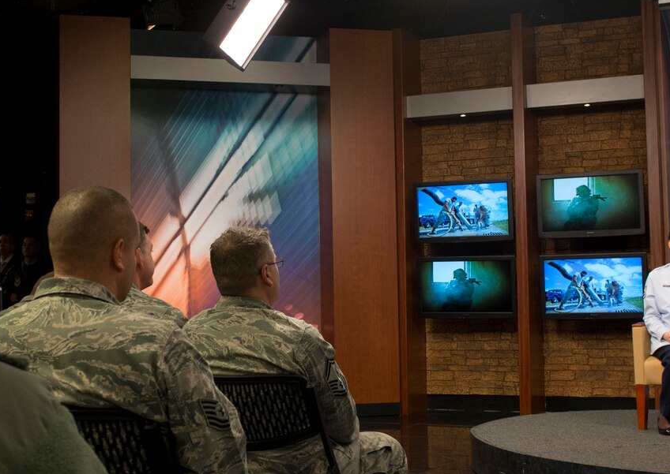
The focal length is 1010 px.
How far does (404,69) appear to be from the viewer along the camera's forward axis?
9109 millimetres

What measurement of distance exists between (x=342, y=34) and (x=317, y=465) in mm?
6340

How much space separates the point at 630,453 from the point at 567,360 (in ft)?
12.8

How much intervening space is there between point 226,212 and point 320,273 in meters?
0.97

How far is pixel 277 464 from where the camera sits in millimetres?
2834

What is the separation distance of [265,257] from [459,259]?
6188 mm

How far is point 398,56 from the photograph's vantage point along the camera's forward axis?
8.98 metres

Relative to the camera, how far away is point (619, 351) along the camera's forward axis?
911 centimetres

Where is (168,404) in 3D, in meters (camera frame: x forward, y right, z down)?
(1.86, -0.31, 0.31)

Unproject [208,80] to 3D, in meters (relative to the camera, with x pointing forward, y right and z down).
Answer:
(8.49, -1.08, -1.34)

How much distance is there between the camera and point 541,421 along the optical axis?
671 cm

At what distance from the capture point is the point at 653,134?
8671 millimetres

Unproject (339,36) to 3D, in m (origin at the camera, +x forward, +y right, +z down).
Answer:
(8.74, 0.02, -1.73)

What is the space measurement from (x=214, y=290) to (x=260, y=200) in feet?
2.99

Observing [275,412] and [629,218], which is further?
[629,218]

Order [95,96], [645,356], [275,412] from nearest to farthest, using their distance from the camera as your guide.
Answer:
1. [275,412]
2. [645,356]
3. [95,96]

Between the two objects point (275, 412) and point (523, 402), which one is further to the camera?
point (523, 402)

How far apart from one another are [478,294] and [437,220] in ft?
2.41

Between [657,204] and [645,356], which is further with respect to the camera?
[657,204]

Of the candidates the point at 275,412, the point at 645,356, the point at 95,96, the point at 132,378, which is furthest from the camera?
the point at 95,96

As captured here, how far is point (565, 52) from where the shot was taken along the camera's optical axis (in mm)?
9396

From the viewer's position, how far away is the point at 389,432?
8.05 m

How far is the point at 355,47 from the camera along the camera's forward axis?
880cm
